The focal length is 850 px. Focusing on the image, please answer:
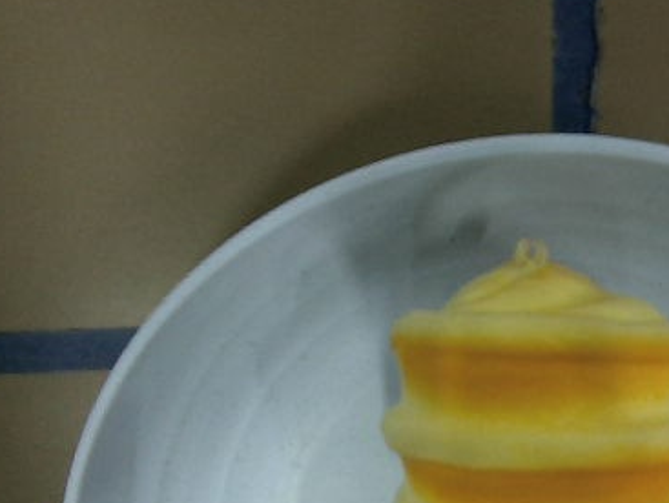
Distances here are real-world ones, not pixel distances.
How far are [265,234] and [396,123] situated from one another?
0.04 m

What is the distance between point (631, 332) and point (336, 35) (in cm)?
8.6

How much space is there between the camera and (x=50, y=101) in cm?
19.2

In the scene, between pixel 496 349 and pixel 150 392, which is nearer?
pixel 496 349

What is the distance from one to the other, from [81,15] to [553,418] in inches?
5.03

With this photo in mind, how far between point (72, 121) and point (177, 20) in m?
0.03

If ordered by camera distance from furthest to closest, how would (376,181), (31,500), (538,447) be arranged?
1. (31,500)
2. (376,181)
3. (538,447)

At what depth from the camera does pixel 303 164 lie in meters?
0.19

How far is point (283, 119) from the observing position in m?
0.18

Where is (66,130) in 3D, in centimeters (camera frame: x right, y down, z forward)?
(-5.8, -2.6, 19.3)

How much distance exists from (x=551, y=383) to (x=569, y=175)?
42 mm

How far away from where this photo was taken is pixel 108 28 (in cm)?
18.7

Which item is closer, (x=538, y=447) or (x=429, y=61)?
(x=538, y=447)

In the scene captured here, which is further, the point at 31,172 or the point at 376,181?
the point at 31,172

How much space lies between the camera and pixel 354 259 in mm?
179

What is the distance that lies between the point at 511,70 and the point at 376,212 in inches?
1.62

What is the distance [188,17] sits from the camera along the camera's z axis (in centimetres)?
18.4

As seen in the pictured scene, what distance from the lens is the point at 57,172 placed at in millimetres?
195

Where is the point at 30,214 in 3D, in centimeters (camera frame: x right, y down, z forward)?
(-6.8, -0.8, 19.9)

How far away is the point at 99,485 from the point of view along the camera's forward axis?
0.602 feet

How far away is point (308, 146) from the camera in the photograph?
0.608 ft

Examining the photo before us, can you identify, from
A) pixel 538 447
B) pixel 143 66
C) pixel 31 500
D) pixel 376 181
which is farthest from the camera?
pixel 31 500

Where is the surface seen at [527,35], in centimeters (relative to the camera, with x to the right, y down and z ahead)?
(4.0, -4.4, 17.3)
